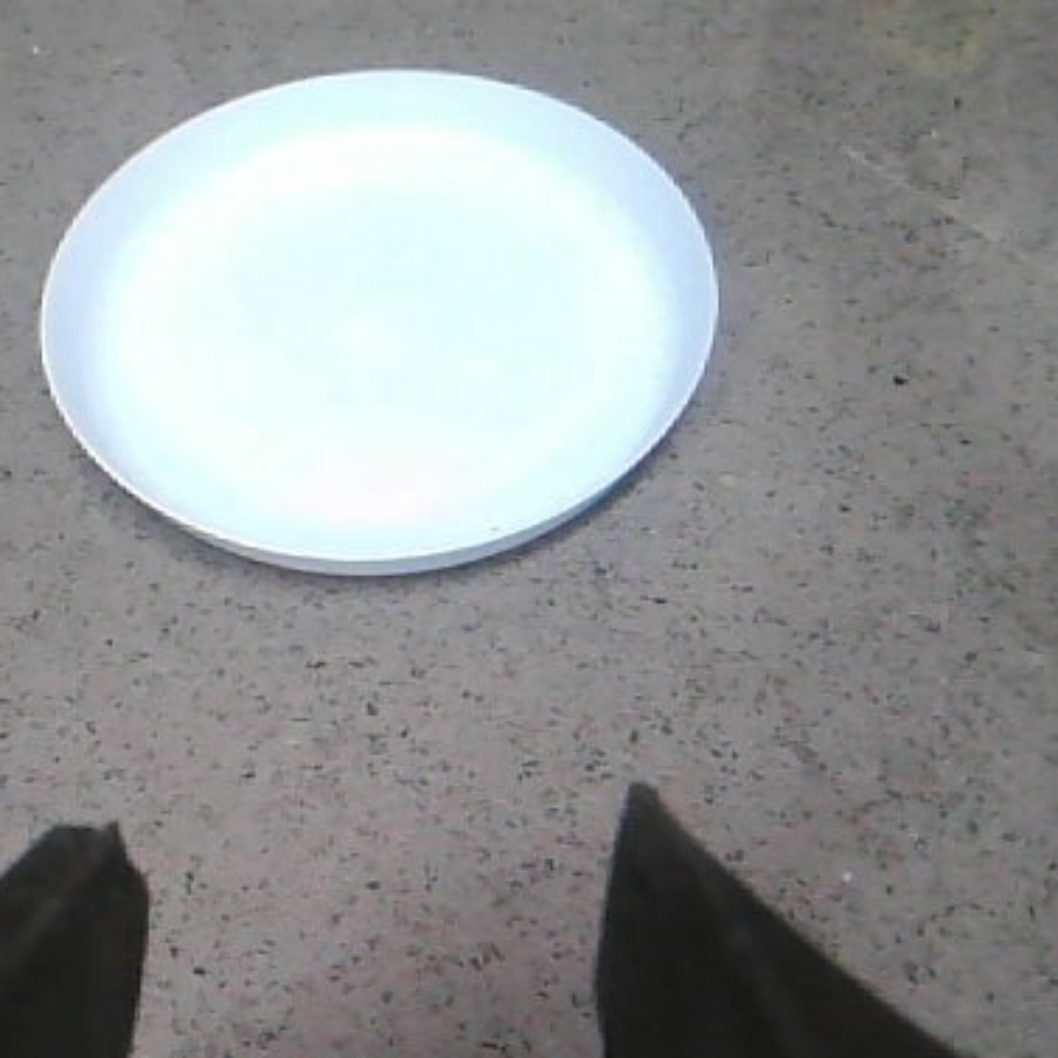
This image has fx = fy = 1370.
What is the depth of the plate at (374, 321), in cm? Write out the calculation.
True size: about 18.0 cm
Opposite edges: (43, 322), (714, 322)
Apparent size = 714 - 43 = 671 px
Distance from the camera = focal length * true size / apparent size = 1370 * 18.0 / 671 = 36.8 cm
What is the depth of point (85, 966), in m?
0.106
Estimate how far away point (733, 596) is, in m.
0.336
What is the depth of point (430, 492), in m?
0.355
